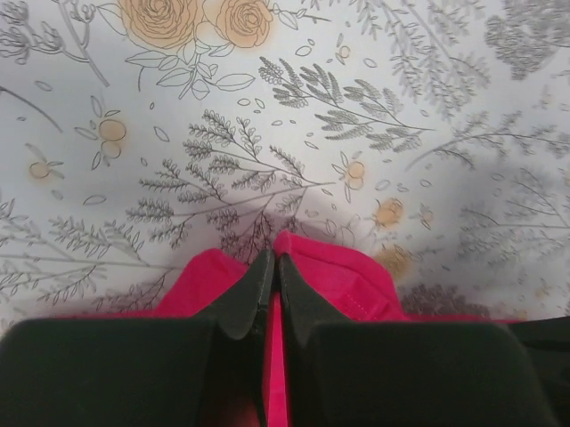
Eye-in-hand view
**Question:** I want to know how far the spot at (432,182) is from the camera. (Unit: centimetres) Return JSON.
**Answer:** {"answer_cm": 22.8}

**Question:** Find the real distance, not the image one, between the spot at (513,296) and the spot at (49,75). (Unit: centimetres) Return JSON.
**Answer:** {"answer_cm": 34.4}

**Question:** Measure the straight-line distance from the spot at (75,113) to the spot at (57,286). (Unit: centimetres) Return JSON.
**Answer:** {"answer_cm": 9.7}

**Question:** How far from the spot at (300,40) is the spot at (432,182)? (Unit: centimetres) Return JSON.
**Answer:** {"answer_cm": 12.3}

**Question:** Give me the range from the camera to the spot at (100,173). (Unit: centimetres) Return JSON.
**Answer:** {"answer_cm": 18.3}

**Question:** How much distance separates the camera from the spot at (49,75)? (Unit: centimetres) Return JSON.
**Answer:** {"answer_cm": 16.5}

**Question:** Give me the depth of the spot at (57,286). (Unit: centimetres) Return JSON.
**Answer:** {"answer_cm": 19.6}

**Question:** In this image, which is closer: the spot at (300,40) or the spot at (513,296)? Return JSON.
**Answer:** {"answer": "spot at (300,40)"}

